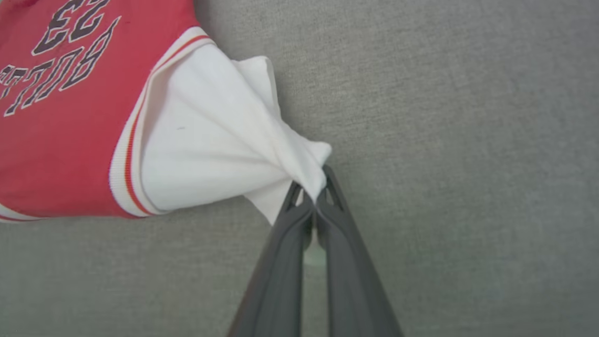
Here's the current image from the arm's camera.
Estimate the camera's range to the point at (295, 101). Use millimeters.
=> 157 mm
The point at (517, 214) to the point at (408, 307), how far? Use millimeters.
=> 70 mm
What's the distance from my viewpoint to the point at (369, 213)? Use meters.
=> 0.135 m
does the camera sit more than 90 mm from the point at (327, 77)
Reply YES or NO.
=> YES
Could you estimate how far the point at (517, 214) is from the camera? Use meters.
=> 0.118 m
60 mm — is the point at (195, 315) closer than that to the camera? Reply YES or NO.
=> NO
